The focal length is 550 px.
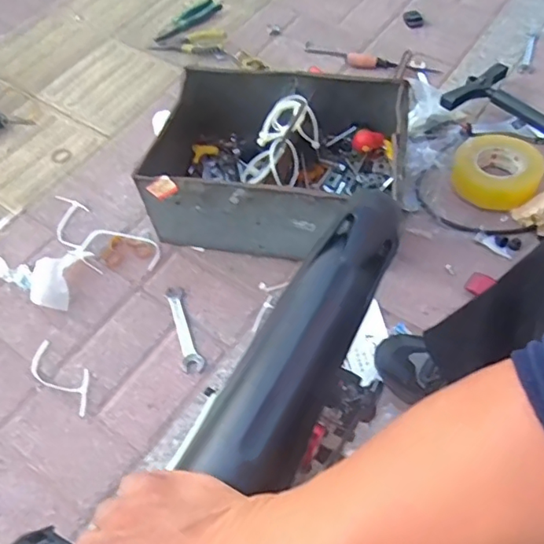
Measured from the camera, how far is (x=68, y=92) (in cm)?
118.5

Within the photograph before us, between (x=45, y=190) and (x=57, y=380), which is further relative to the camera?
(x=45, y=190)

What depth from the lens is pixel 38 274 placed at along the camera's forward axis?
2.914 feet

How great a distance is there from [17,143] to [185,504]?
1016mm

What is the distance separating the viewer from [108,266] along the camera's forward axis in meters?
0.96

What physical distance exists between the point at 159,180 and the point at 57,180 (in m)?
0.33

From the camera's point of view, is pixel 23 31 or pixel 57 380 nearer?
pixel 57 380

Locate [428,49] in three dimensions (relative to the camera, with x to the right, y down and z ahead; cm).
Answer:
(35.2, -50.0, 123.1)

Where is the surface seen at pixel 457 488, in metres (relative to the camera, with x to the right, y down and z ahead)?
(0.079, 0.092, 0.234)

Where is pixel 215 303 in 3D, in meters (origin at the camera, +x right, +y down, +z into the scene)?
(-0.094, 0.052, 0.905)

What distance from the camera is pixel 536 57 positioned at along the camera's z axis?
1154 millimetres

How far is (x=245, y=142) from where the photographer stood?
106.3 centimetres

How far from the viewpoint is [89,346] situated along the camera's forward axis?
867 mm

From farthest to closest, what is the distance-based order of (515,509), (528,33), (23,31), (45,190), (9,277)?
(23,31)
(528,33)
(45,190)
(9,277)
(515,509)

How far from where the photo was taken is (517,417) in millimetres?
225

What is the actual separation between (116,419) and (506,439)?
0.68 metres

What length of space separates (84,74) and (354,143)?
634mm

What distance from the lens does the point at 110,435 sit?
0.79 meters

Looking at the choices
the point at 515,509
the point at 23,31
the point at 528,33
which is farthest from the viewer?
the point at 23,31

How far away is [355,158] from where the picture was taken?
98.8 cm

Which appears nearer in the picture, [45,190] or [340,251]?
[340,251]

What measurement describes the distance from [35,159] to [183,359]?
0.55 metres

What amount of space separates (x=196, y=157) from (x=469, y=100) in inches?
21.14
